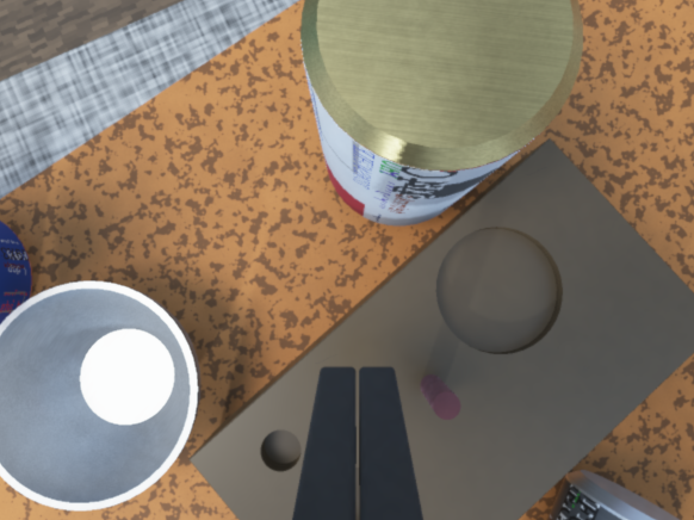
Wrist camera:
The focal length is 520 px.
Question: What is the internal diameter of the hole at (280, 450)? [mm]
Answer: 14

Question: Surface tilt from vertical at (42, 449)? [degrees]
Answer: 26

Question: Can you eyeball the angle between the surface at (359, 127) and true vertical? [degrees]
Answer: 45

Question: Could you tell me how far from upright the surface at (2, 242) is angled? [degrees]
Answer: 0

